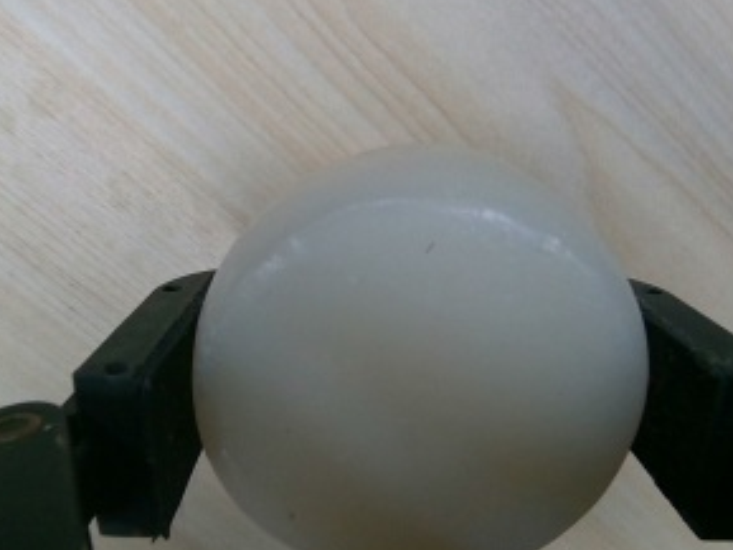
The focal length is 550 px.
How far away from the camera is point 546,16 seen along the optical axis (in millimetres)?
121

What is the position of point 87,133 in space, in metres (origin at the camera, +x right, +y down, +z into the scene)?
(-0.065, -0.033, 0.126)

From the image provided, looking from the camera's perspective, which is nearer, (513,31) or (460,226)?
(460,226)

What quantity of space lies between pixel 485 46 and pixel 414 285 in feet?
0.25

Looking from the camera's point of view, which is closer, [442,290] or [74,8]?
[442,290]

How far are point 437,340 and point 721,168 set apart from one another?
10.0 centimetres

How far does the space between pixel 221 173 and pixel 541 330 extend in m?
0.09

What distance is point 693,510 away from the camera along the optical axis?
0.240 ft

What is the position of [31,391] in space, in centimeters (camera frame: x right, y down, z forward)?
(-8.8, 3.1, 14.3)

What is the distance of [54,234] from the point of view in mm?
132

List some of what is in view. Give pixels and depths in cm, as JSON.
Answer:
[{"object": "smooth white ball", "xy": [417, 361], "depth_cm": 7.2}]

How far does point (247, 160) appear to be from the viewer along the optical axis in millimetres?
128

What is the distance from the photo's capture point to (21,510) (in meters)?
0.05

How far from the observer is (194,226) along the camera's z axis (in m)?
0.13

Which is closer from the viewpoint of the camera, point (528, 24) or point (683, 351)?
point (683, 351)

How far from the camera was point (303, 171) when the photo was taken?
129 mm

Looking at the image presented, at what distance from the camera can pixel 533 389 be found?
0.07 meters

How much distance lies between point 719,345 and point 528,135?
0.227ft
